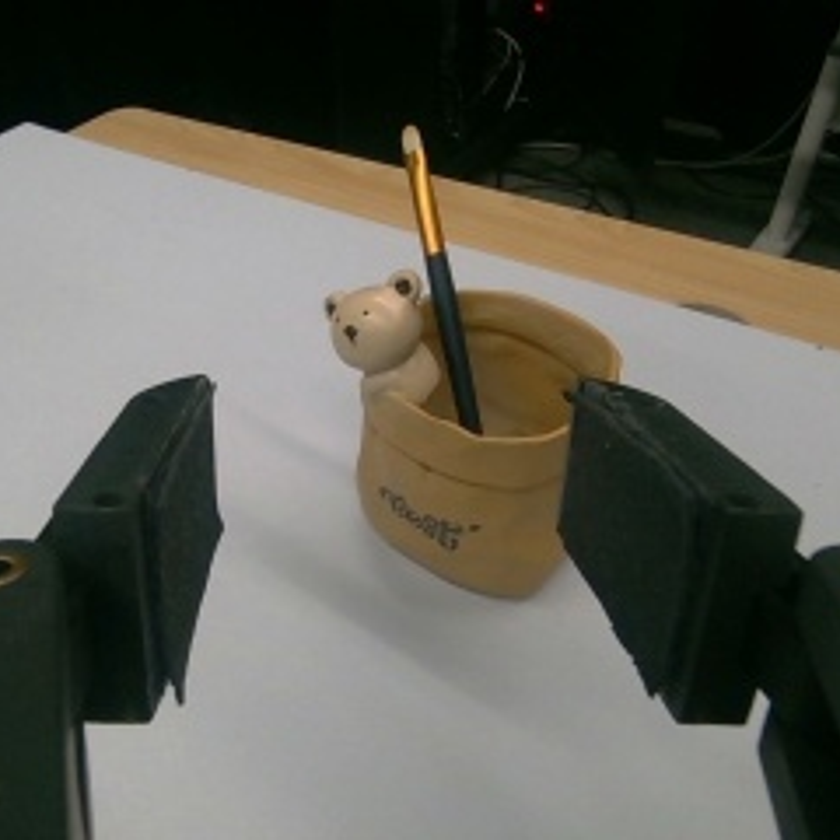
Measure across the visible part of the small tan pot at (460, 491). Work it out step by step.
Physical size ~ 9.6 cm
Edges: (436, 571), (521, 296)
Size in pixels = sqrt((521 - 436)**2 + (571 - 296)**2) = 288 px
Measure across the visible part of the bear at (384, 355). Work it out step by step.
Physical size ~ 3.2 cm
Edges: (371, 287), (392, 393)
Size in pixels = sqrt((392 - 371)**2 + (393 - 287)**2) = 108 px
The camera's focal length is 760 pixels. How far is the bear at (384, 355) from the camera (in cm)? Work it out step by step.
Distance = focal length * physical size / size in pixels = 760 * 3.2 / 108 = 22.5 cm
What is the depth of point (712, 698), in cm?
6.9
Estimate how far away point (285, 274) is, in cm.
42.8
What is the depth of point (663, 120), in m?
1.811
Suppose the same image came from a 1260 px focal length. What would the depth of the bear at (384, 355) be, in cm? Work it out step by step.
Distance = focal length * physical size / size in pixels = 1260 * 3.2 / 108 = 37.3 cm
